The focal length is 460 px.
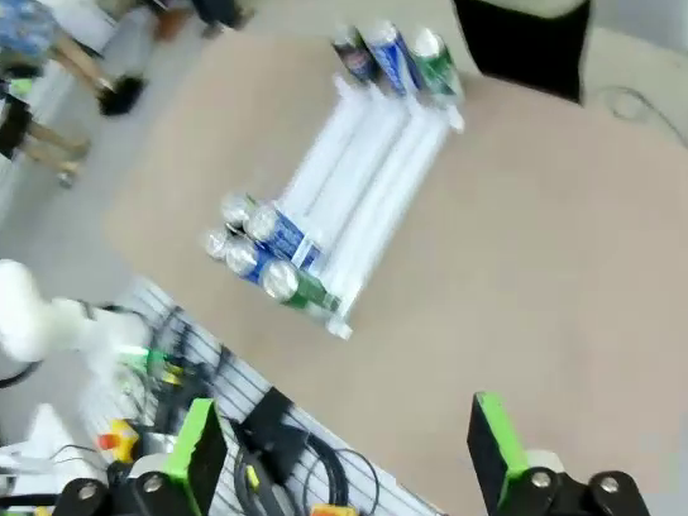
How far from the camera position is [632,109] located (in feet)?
4.65

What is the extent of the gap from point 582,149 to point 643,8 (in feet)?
5.34

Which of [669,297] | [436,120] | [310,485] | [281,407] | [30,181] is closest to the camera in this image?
[669,297]

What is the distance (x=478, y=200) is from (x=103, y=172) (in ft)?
9.07

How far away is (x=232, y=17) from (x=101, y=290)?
176.4 cm

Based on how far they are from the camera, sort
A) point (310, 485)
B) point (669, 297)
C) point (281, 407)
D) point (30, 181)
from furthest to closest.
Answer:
1. point (30, 181)
2. point (281, 407)
3. point (310, 485)
4. point (669, 297)

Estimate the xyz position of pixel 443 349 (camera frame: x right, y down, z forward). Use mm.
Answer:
(132, 122, 596)

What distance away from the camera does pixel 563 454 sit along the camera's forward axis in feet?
1.59

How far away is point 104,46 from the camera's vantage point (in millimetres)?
3207

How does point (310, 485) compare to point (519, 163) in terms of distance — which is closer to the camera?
point (519, 163)

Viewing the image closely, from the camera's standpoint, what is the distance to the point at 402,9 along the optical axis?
78.67 inches

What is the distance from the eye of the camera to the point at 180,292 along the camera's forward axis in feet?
2.75

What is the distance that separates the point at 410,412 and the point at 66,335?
2.292 ft

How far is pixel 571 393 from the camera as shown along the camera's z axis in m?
0.51

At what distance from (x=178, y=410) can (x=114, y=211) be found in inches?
19.54

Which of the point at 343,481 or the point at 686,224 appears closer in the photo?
the point at 686,224

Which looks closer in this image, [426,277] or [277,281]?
[277,281]

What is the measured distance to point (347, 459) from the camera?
0.75 meters

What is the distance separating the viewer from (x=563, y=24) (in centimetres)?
77.8

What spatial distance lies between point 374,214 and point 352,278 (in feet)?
0.34

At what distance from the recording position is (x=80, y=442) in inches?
41.02

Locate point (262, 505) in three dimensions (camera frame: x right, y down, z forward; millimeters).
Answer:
(-153, 455, 756)

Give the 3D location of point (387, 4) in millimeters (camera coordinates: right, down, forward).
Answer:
(211, -1268, 2053)
